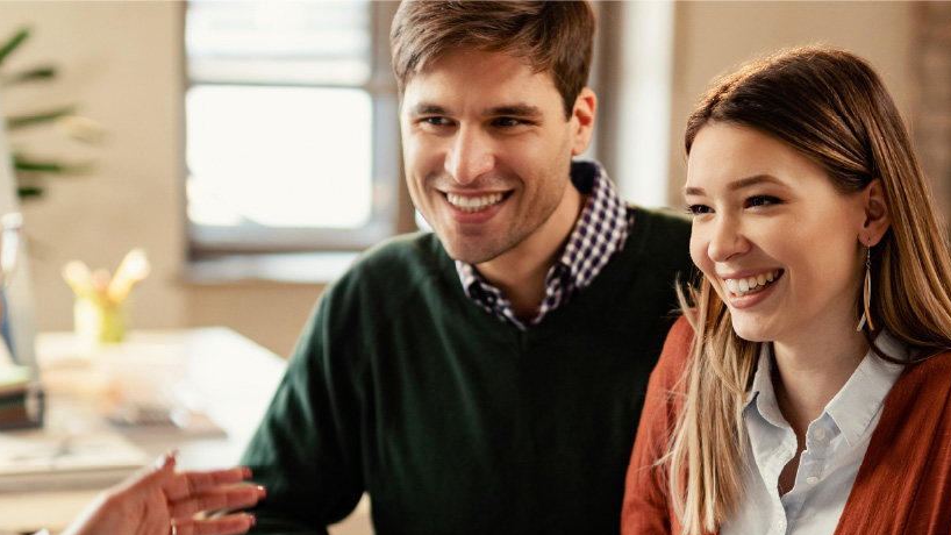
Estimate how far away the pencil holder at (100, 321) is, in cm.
339.1
